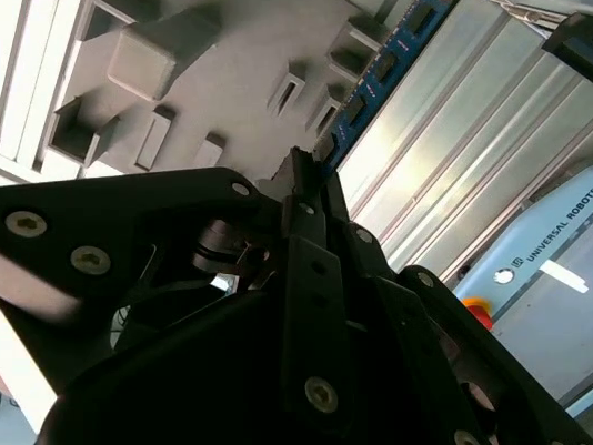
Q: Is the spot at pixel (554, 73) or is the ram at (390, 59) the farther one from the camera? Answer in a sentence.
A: Seen from the camera, of the spot at pixel (554, 73) and the ram at (390, 59) the further one is the spot at pixel (554, 73).
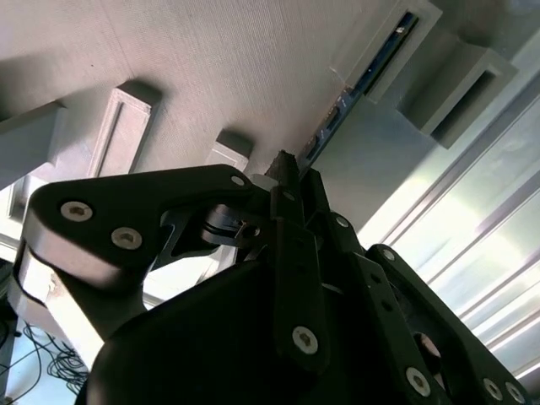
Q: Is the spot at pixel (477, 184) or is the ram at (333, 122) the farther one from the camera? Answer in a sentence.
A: Seen from the camera, of the spot at pixel (477, 184) and the ram at (333, 122) the further one is the spot at pixel (477, 184).
